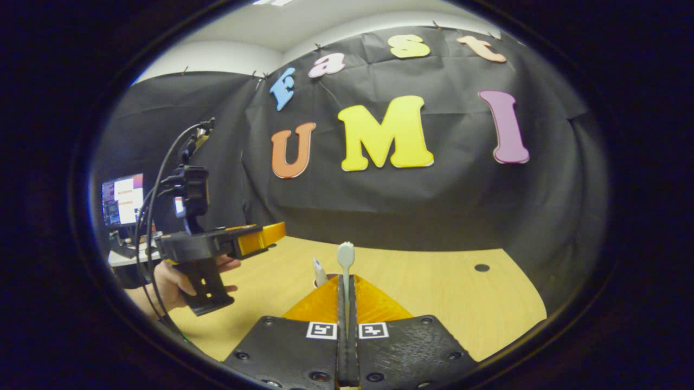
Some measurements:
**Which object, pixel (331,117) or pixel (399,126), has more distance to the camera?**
Farther: pixel (331,117)

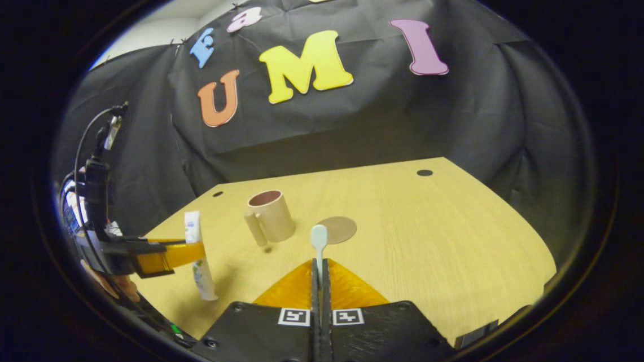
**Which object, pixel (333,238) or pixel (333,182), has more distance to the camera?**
Farther: pixel (333,182)

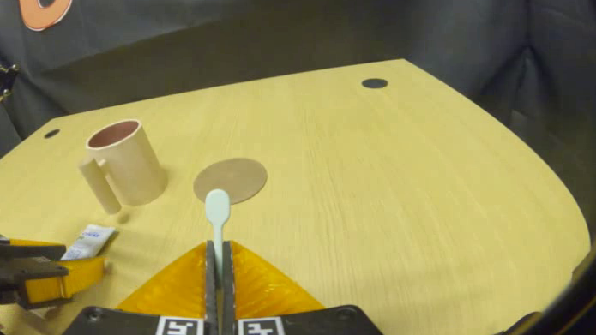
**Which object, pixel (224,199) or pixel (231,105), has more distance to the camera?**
Farther: pixel (231,105)

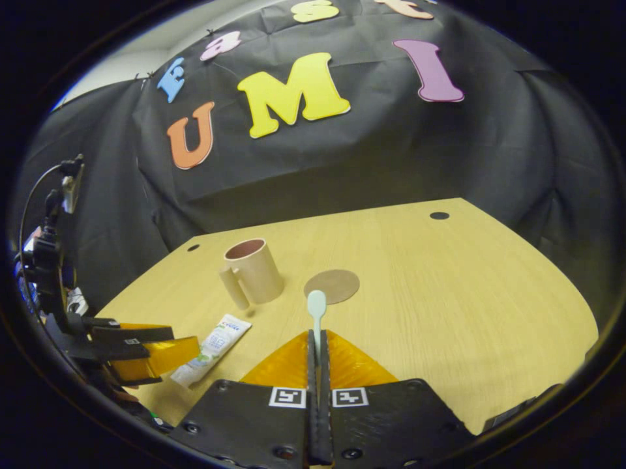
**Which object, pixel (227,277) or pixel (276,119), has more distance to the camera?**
Farther: pixel (276,119)

